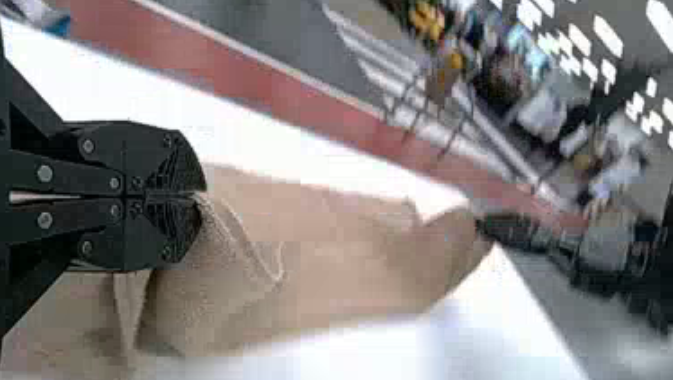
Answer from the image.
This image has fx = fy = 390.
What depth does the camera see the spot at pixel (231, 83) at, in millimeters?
2540 millimeters.
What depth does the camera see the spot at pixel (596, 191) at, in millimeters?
6162 millimeters.
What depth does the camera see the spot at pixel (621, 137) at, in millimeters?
5964 millimeters.
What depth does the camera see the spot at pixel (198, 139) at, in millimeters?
505 millimeters.
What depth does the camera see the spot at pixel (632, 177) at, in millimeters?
5942 millimeters.
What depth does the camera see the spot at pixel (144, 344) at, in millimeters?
284 millimeters.
